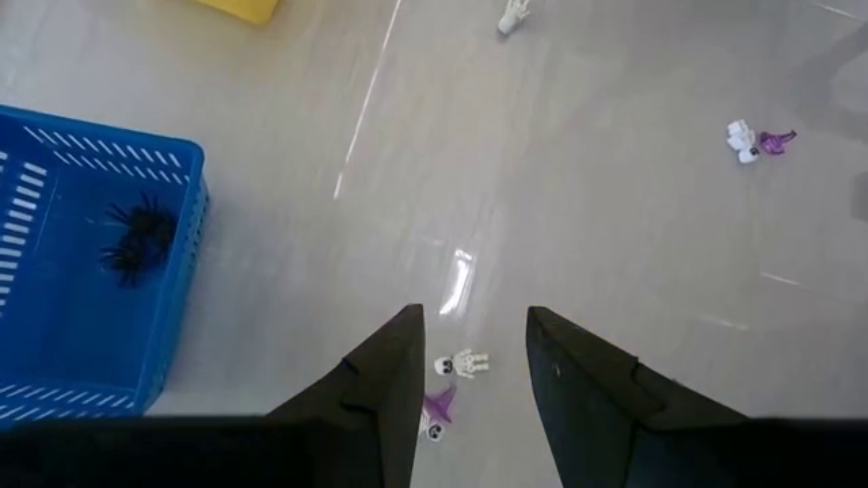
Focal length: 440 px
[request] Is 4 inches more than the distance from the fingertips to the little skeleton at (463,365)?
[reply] no
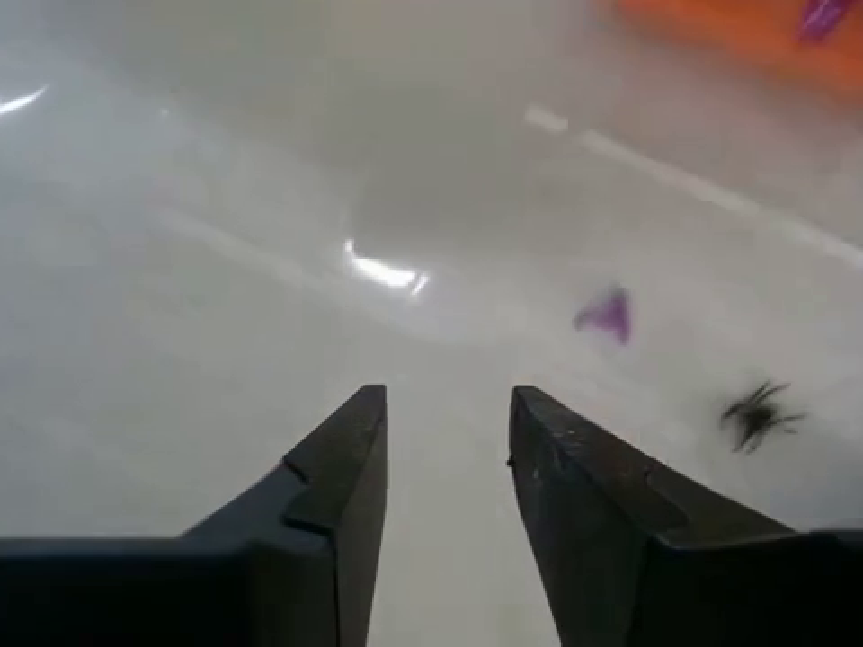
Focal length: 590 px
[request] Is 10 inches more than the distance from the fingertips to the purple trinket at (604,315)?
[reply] yes
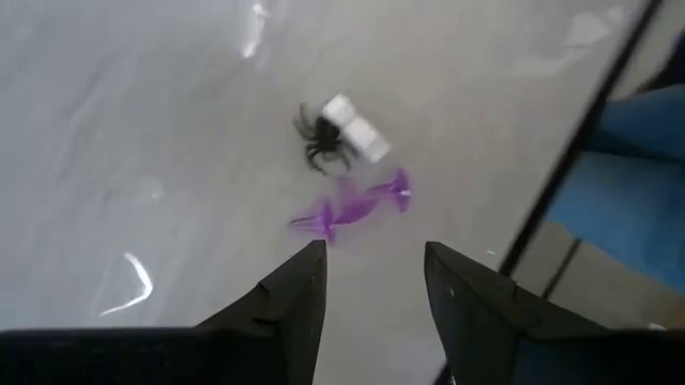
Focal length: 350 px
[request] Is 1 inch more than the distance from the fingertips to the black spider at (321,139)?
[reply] no
